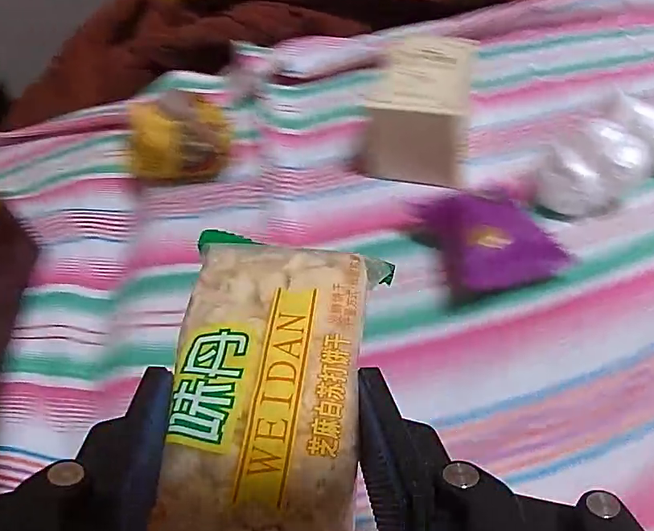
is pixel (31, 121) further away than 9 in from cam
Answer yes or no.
Yes
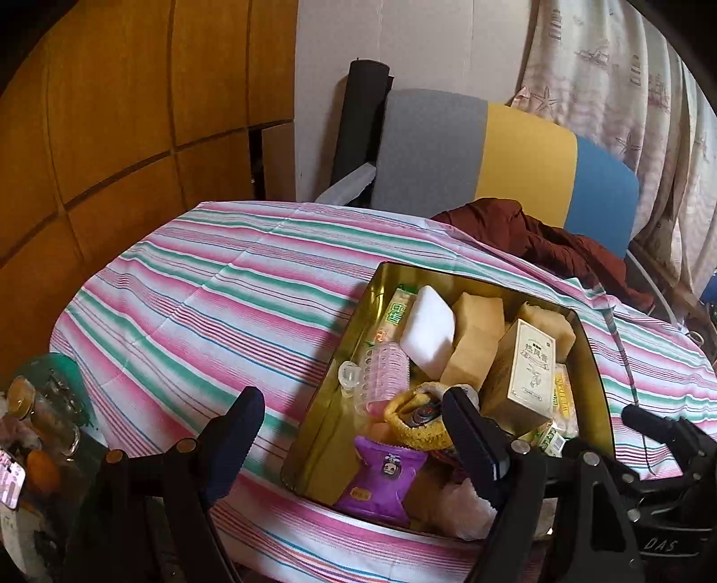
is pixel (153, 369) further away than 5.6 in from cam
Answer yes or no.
Yes
